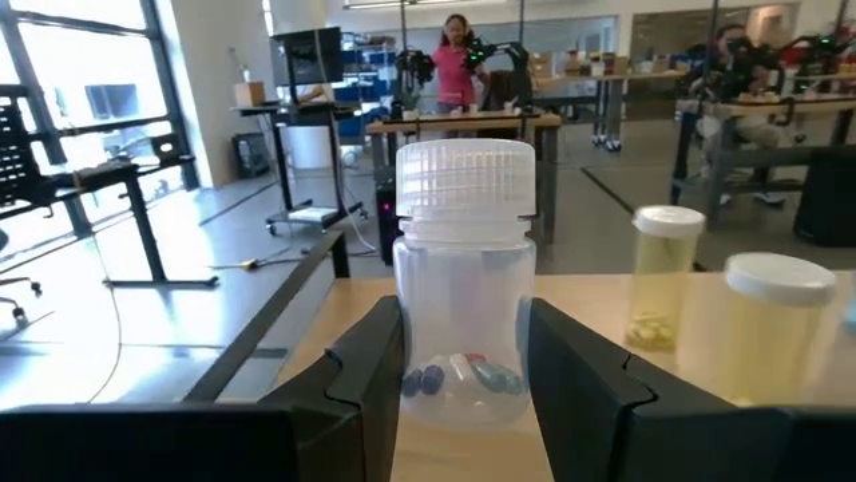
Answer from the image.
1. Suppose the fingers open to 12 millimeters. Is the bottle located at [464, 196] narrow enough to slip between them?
No.
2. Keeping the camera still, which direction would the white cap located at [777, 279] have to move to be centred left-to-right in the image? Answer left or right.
Left.
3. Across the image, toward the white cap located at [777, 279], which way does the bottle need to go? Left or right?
Right.
